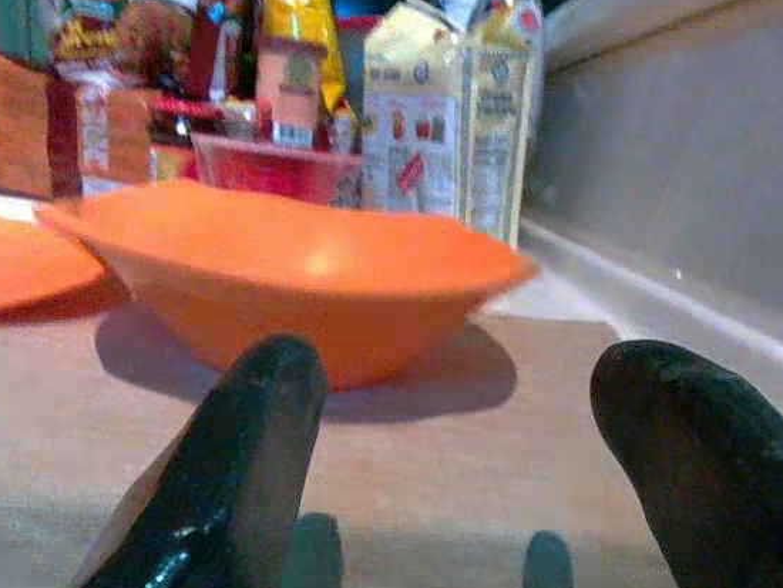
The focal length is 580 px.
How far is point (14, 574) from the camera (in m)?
0.142
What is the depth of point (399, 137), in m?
0.488
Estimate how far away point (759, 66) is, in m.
0.287
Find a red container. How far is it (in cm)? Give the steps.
Position in the image: (312, 175)
Endpoints: (196, 159), (360, 182)
Size in the image = √((360 − 196)² + (182 − 159)²) = 166 px
Physical size ≈ 11.9 cm
Distance from the camera = focal length × physical size ÷ size in the image = 580 × 11.9 ÷ 166 = 41.6 cm
